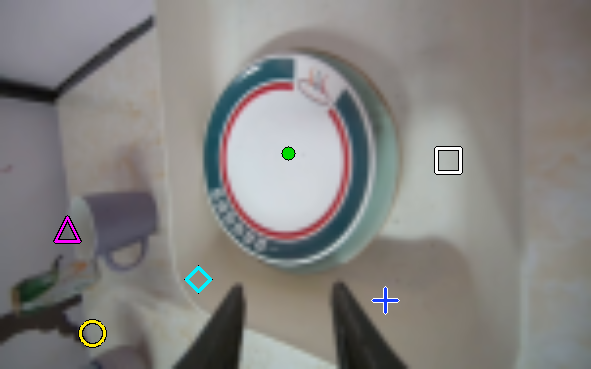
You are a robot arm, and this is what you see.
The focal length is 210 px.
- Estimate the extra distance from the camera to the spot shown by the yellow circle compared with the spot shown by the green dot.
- 320 millimetres
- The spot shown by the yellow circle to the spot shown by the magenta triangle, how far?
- 264 millimetres
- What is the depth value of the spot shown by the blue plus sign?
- 192 millimetres
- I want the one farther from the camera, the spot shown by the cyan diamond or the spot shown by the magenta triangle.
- The spot shown by the magenta triangle
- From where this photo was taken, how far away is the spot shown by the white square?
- 161 millimetres
